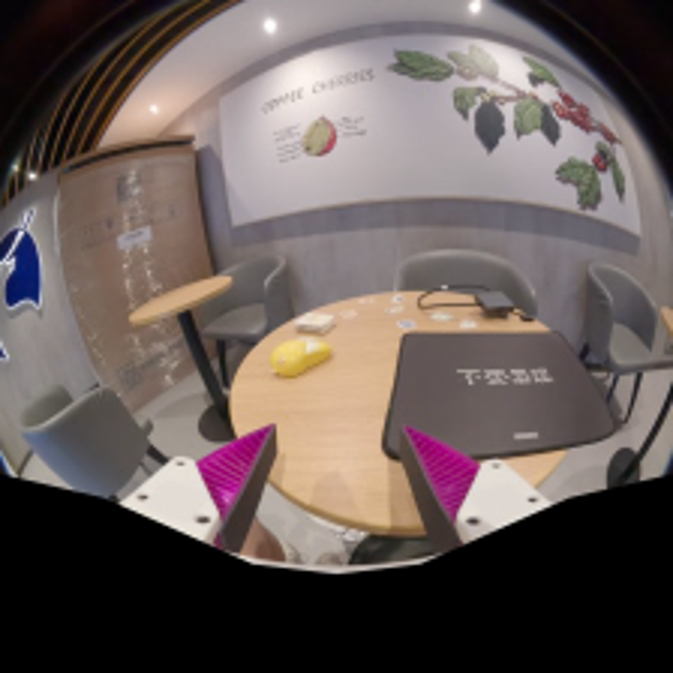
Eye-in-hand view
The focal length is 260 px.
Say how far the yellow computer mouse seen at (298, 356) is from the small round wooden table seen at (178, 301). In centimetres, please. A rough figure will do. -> 83 cm
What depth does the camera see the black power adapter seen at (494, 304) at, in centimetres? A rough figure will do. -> 43 cm
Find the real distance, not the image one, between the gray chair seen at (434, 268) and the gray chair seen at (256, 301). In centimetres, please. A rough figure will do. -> 134 cm
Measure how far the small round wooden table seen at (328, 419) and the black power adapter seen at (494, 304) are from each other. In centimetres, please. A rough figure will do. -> 37 cm
